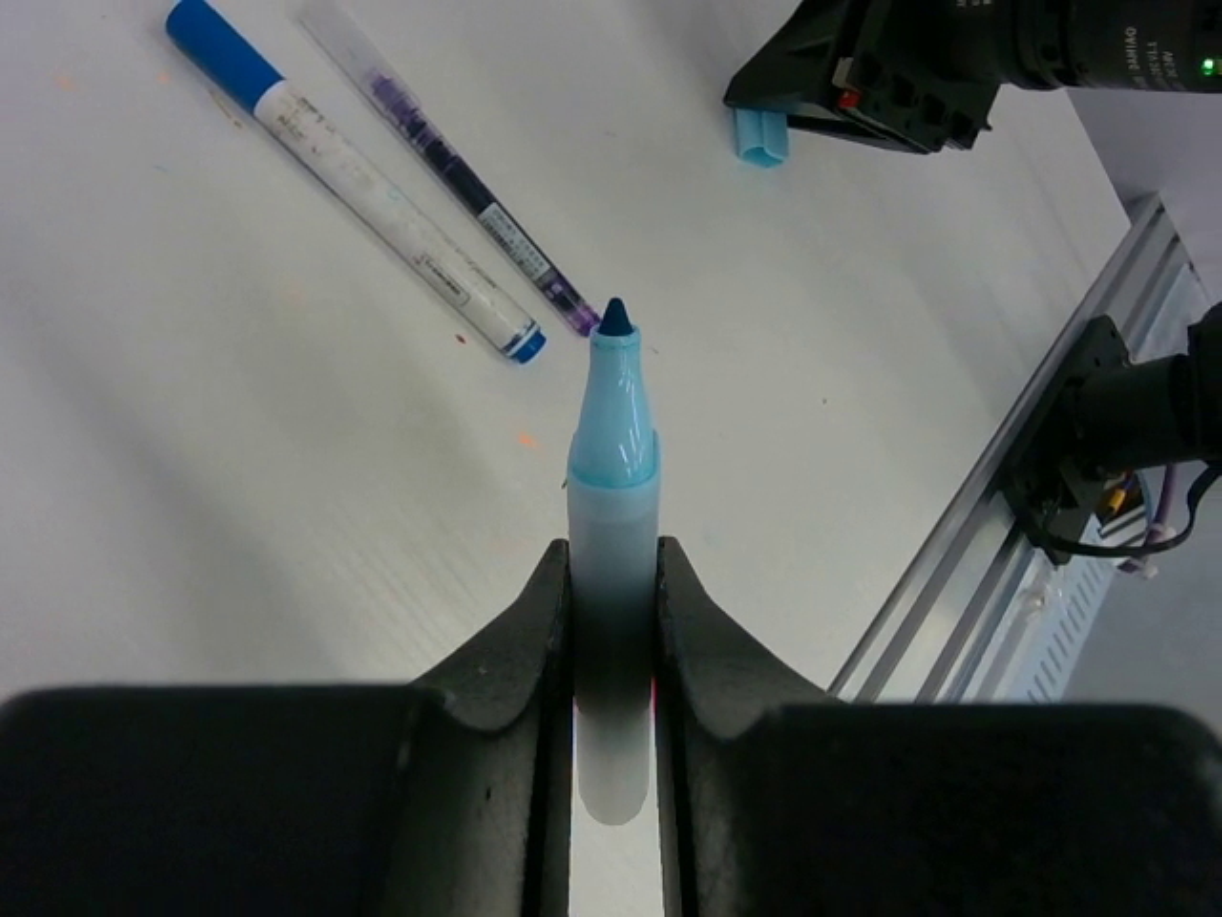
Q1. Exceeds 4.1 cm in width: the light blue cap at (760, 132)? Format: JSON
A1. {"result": false}

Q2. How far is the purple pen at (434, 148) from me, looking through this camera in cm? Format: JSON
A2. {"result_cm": 25.8}

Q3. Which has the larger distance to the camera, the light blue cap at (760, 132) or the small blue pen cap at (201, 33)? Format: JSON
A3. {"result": "light blue cap"}

